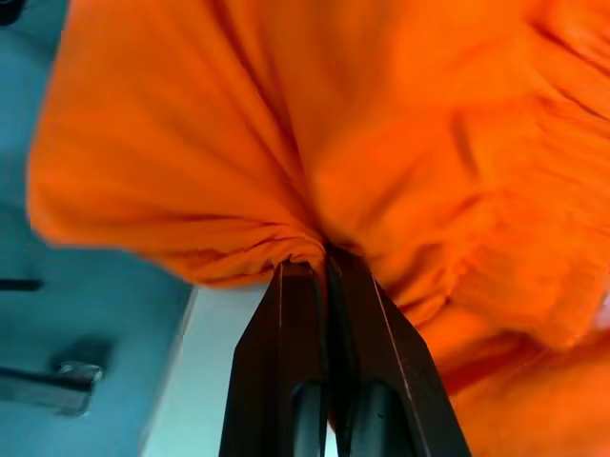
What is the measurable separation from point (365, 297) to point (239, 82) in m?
0.06

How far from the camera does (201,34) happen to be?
0.268 ft

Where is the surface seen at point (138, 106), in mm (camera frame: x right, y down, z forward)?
(-36, -27, 84)

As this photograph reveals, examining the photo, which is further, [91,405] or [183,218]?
[91,405]

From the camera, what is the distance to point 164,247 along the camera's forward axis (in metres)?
0.09

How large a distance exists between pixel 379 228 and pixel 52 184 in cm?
7.3

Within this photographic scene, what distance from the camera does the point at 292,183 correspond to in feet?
0.29

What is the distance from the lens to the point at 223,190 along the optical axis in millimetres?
89

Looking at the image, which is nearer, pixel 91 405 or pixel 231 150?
pixel 231 150

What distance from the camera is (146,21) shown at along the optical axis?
0.08 m

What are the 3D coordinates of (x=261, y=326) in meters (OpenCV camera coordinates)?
(-0.007, 0.017, 0.066)

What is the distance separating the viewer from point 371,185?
83mm

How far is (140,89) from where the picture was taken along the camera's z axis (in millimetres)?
84

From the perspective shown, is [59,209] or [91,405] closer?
[59,209]

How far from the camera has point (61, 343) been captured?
0.77 meters

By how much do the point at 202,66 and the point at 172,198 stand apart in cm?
3.1

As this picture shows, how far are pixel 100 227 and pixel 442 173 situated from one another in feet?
0.26

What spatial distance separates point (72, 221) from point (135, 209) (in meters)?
0.01

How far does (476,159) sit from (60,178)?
0.300ft

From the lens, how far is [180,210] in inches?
3.55

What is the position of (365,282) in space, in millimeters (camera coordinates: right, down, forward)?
(13, 11, 75)
